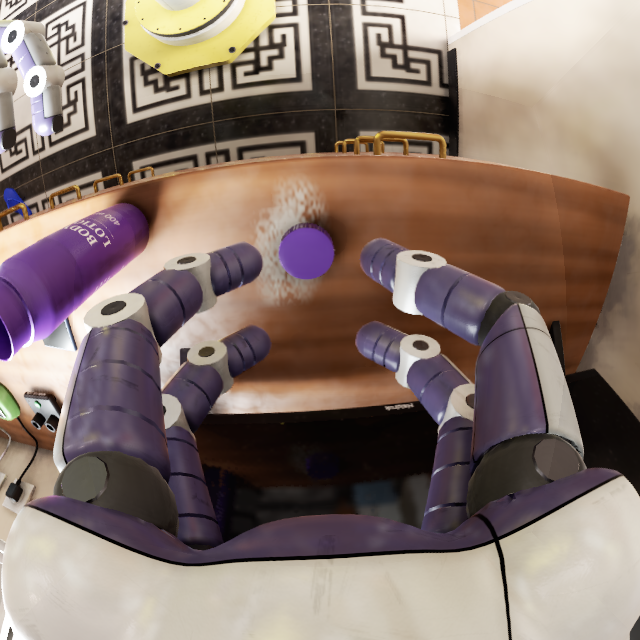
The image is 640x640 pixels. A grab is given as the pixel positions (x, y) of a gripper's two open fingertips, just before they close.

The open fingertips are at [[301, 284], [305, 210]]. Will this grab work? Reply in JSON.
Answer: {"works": true}

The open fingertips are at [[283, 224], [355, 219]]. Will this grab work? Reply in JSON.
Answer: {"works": false, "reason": "slips"}

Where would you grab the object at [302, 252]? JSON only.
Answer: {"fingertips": [[269, 249], [343, 248]]}

